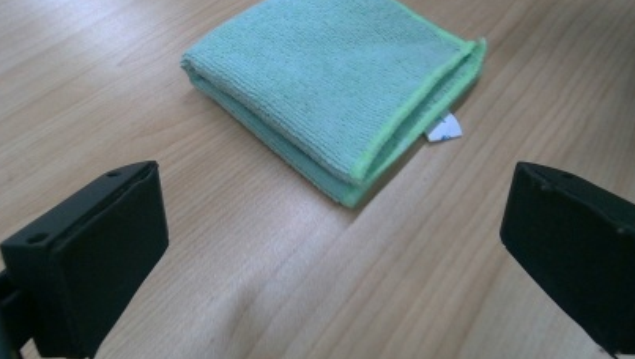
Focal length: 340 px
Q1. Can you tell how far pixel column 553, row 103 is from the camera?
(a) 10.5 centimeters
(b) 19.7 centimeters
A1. (b)

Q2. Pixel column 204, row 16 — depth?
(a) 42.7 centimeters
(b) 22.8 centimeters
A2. (b)

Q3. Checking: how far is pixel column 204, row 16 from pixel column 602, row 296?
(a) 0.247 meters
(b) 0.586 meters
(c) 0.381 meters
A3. (a)

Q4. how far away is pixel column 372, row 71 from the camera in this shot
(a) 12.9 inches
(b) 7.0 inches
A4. (b)

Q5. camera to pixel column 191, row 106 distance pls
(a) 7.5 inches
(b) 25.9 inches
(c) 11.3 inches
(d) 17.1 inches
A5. (a)

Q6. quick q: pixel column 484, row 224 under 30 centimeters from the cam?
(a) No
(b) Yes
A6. (b)

